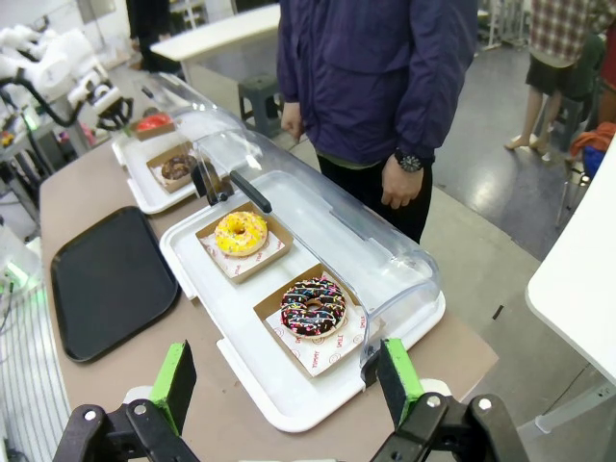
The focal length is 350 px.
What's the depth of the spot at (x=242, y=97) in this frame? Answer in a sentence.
The z-distance from the camera to the spot at (x=242, y=97) is 241.4cm.
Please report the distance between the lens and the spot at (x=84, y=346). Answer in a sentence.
The camera sees the spot at (x=84, y=346) at a depth of 51.5cm.
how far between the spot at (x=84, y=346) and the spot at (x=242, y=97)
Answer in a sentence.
From the spot at (x=84, y=346) to the spot at (x=242, y=97) it is 226.7cm.
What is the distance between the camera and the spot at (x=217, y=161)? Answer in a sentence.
Relative to the camera, the spot at (x=217, y=161) sits at a depth of 54.9cm.
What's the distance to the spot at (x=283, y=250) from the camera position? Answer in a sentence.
The distance between the lens and the spot at (x=283, y=250) is 58.7cm.
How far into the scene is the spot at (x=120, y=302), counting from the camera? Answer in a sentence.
The distance from the camera to the spot at (x=120, y=302) is 57.5cm.
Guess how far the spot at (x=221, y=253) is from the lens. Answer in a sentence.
The z-distance from the camera to the spot at (x=221, y=253) is 61.2cm.
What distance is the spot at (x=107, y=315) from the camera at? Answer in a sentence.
Relative to the camera, the spot at (x=107, y=315) sits at a depth of 55.9cm.
